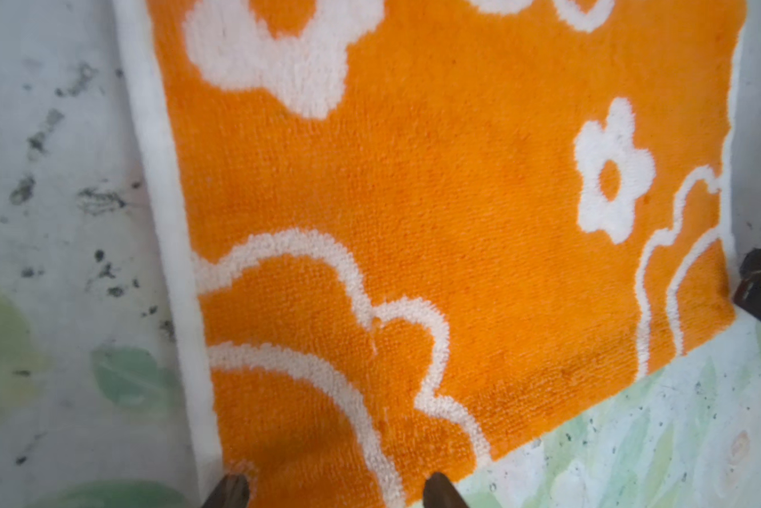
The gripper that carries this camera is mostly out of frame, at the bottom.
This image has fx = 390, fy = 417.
1. Measure how far the cloth at (x=435, y=136) sits above or below the gripper's centerline in the wrist view. Report lengths in millimeters. Answer in JSON. Count down as positive.
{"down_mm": -73}
2. Should the TCP slide left or right to align with the cloth at (x=435, y=136)? Answer in JSON.
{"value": "right"}
3. how much further forward from the jaw tips to the cloth at (x=435, y=136)
Report lengths in millimeters. Answer in JSON.
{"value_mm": 54}
